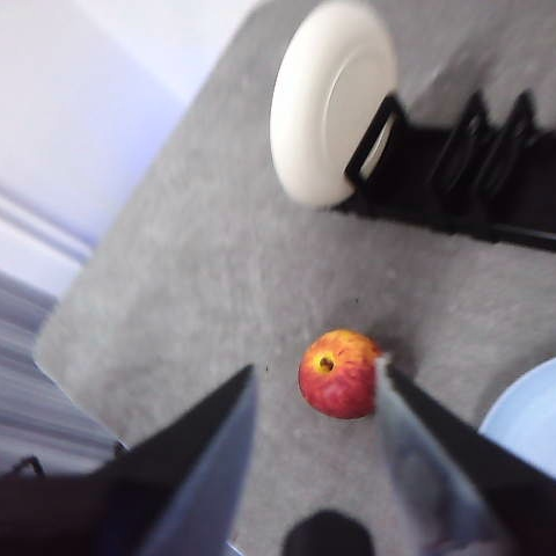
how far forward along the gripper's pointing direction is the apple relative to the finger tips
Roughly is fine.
0.26 meters
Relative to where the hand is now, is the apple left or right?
right
